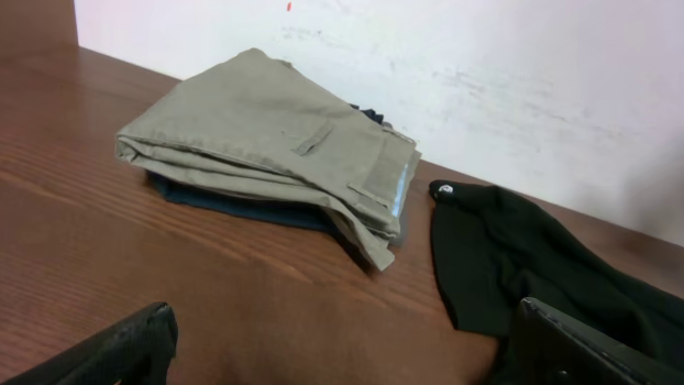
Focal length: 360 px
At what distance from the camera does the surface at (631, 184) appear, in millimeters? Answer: 576 millimeters
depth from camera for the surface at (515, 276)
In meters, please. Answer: 0.384 meters
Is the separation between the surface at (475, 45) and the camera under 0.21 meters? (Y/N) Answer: N
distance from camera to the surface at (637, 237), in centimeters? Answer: 59.8 centimeters
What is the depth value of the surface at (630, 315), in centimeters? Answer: 34.3 centimeters
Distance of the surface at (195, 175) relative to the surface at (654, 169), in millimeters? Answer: 674 millimeters
